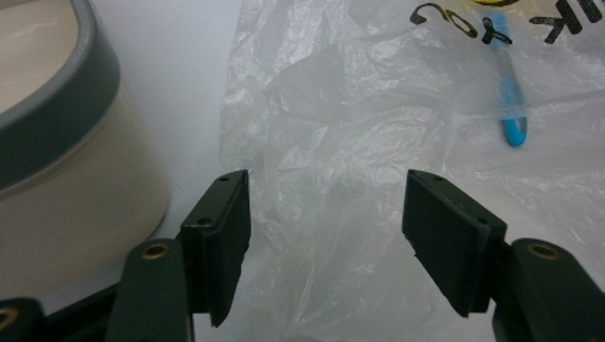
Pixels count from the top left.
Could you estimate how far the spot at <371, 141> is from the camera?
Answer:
0.177 m
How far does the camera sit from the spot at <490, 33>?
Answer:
0.229 m
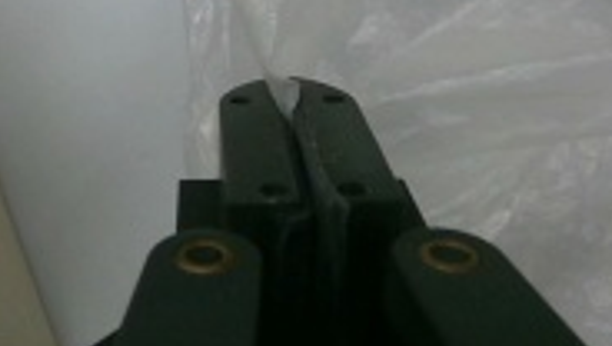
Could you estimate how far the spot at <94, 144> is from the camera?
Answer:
0.171 m
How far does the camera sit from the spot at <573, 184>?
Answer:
0.145 m
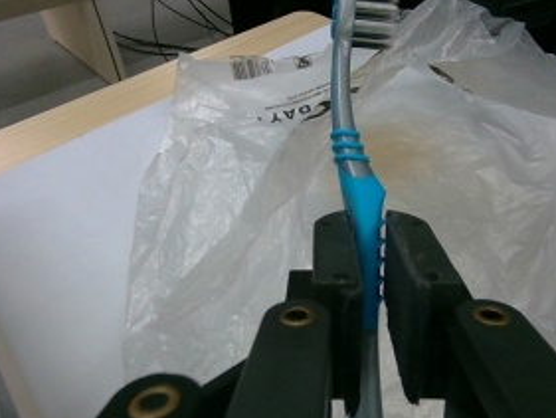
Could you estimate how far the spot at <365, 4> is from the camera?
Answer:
0.107 m
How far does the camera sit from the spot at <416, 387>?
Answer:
0.076 m
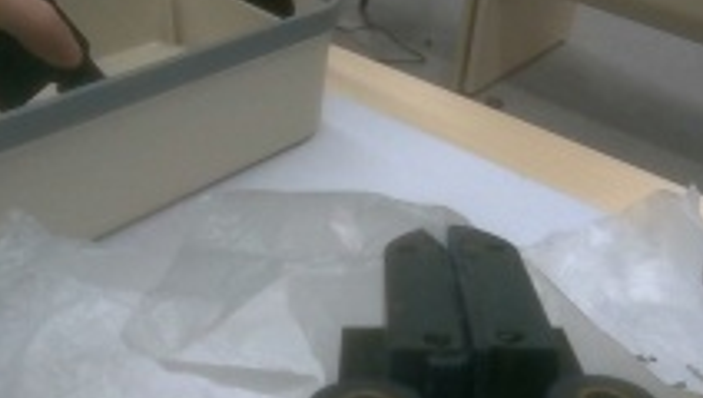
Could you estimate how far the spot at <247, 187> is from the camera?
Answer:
0.420 m
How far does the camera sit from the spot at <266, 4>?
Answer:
0.489 m
